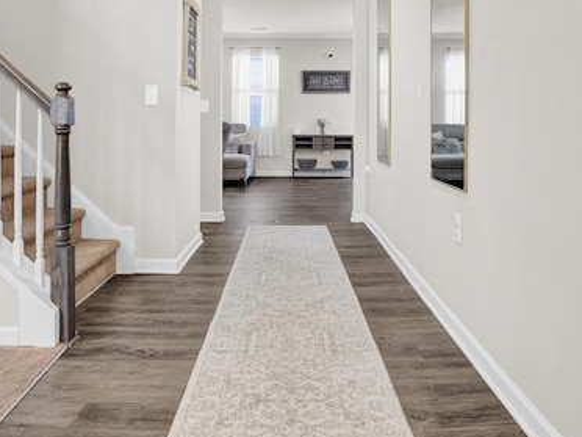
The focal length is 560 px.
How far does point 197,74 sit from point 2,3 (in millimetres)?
1340

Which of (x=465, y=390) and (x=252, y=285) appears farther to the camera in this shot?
(x=252, y=285)

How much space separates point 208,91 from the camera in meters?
5.40

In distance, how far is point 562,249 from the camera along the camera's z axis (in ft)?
4.80

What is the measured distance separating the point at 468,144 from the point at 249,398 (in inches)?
50.3

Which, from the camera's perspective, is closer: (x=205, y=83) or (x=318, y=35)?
(x=205, y=83)

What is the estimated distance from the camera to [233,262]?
381 centimetres

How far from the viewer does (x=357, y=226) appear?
5.26 metres

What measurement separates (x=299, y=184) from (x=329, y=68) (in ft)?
8.98

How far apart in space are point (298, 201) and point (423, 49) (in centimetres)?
417

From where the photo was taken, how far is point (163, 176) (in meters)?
3.49

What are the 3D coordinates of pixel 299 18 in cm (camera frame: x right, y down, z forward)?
(13, -320, 879)

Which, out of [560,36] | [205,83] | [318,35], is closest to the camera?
[560,36]

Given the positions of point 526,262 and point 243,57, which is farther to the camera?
point 243,57

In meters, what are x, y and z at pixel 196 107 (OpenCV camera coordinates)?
(-0.72, -0.85, 4.22)

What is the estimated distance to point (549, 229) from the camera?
1.53m

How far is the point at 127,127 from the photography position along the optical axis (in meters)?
3.46

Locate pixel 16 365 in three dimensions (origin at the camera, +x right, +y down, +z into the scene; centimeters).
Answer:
(-101, 54, 211)

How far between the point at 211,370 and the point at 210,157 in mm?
3636

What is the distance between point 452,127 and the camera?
96.1 inches

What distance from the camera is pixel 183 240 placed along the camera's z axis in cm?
382

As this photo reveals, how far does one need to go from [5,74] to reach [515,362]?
85.7 inches

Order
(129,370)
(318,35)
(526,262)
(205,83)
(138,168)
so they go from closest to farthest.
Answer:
(526,262) → (129,370) → (138,168) → (205,83) → (318,35)
